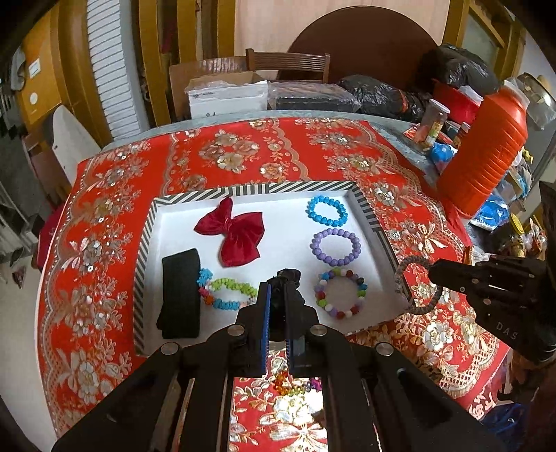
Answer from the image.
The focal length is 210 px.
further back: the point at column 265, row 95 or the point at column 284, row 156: point at column 265, row 95
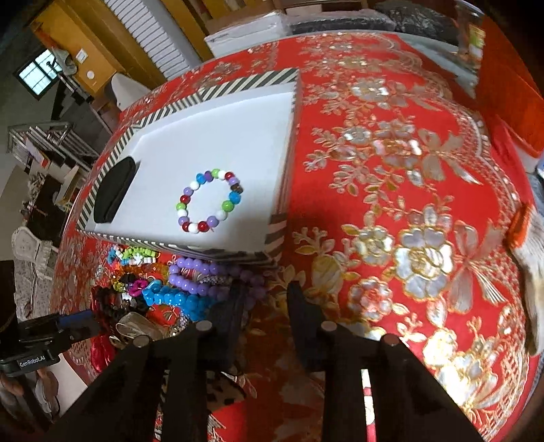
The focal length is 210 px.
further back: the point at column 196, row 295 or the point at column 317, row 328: point at column 196, row 295
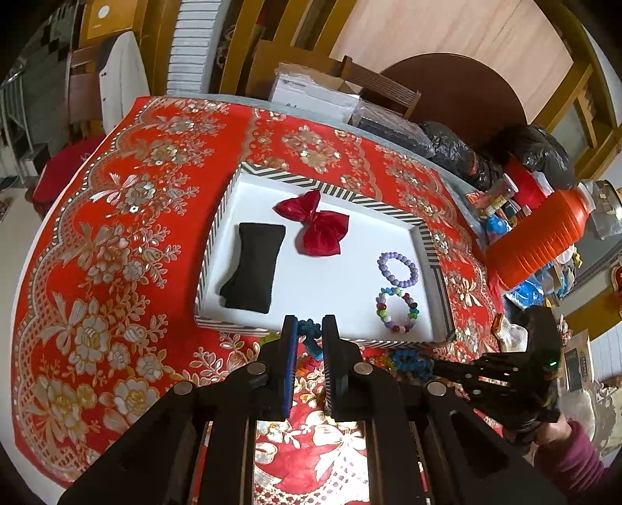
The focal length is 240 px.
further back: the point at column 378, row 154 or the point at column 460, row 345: point at column 378, row 154
